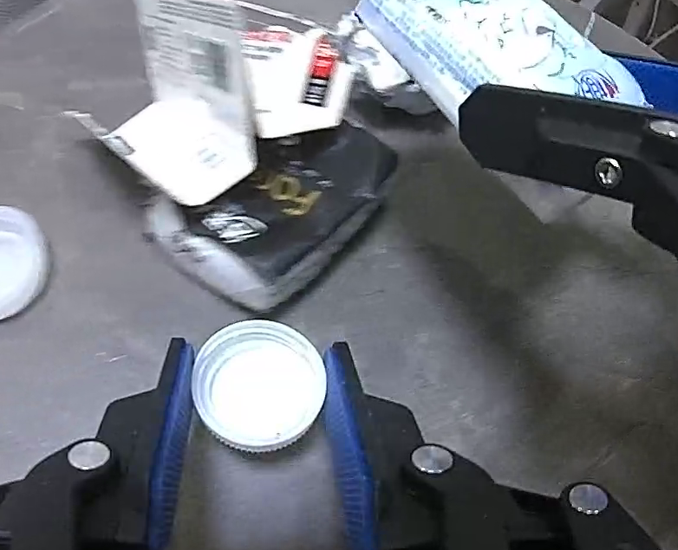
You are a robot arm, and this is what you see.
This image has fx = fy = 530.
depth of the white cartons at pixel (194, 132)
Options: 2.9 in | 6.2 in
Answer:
6.2 in
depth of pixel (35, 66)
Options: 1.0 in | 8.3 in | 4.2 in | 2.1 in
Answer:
8.3 in
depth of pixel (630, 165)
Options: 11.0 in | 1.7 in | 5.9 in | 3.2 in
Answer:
3.2 in
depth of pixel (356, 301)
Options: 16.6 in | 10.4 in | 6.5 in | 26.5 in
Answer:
6.5 in
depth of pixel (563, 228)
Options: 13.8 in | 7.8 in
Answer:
7.8 in
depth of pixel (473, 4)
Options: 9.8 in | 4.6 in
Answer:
4.6 in
